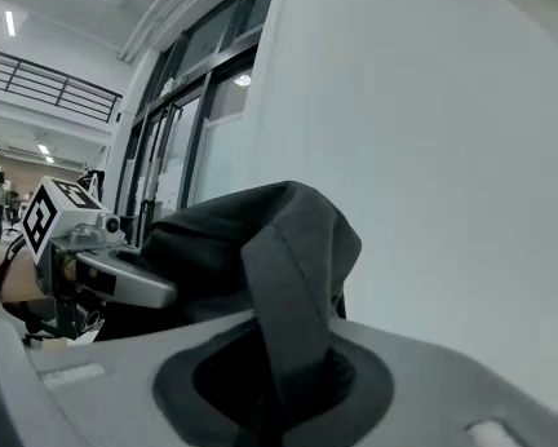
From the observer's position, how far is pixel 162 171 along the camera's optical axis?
199.0 cm

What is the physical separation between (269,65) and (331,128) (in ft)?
1.777

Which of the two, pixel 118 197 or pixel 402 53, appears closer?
pixel 402 53

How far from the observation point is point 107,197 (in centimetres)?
275.4

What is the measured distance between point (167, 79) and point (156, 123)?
3.227ft

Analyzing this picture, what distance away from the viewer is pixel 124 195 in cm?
276.6

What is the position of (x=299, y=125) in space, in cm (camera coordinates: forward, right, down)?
(70.8, 8.0, -38.0)

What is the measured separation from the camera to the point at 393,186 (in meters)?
0.525

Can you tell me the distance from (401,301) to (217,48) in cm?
251.3

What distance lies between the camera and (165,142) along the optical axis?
200.5cm

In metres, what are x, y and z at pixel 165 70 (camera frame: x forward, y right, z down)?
(2.473, -1.912, -2.589)

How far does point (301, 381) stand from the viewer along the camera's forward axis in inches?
2.74

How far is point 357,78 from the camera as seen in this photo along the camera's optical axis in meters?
0.589

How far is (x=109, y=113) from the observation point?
3.154 meters

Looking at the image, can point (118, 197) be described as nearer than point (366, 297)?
No

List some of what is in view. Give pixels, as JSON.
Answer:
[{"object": "dark bag bulk", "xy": [247, 243]}]

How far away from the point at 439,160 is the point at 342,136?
31.5 cm

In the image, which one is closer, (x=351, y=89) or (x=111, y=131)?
(x=351, y=89)
